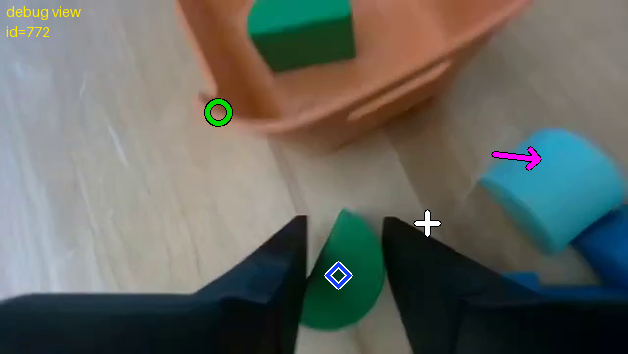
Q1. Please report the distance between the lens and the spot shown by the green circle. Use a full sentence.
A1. In camera coordinates, the spot shown by the green circle has a depth of 0.081 m.

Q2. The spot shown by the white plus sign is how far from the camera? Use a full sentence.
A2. The z-distance from the camera to the spot shown by the white plus sign is 0.124 m.

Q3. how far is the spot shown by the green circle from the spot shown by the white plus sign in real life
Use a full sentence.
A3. From the spot shown by the white plus sign to the spot shown by the green circle it is 0.088 m.

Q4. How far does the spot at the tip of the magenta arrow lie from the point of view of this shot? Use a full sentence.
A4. The photo places the spot at the tip of the magenta arrow at a depth of 0.106 m.

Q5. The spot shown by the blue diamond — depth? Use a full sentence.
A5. The camera sees the spot shown by the blue diamond at a depth of 0.100 m.

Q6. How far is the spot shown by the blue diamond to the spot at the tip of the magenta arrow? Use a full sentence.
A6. A straight line from the spot shown by the blue diamond to the spot at the tip of the magenta arrow would be 0.077 m long.

